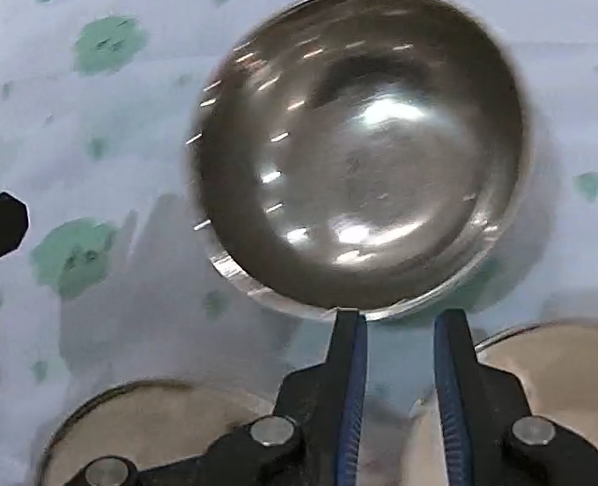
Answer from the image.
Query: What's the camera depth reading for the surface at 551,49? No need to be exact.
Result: Roughly 9 inches
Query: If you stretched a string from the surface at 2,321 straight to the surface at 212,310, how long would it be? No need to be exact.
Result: Roughly 6 inches
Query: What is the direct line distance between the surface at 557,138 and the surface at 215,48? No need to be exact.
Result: Roughly 7 inches
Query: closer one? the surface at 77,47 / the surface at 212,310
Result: The surface at 212,310
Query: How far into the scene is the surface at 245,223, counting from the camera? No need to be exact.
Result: Roughly 8 inches
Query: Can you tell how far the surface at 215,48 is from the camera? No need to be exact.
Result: Roughly 11 inches
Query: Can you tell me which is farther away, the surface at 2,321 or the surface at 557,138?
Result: The surface at 2,321
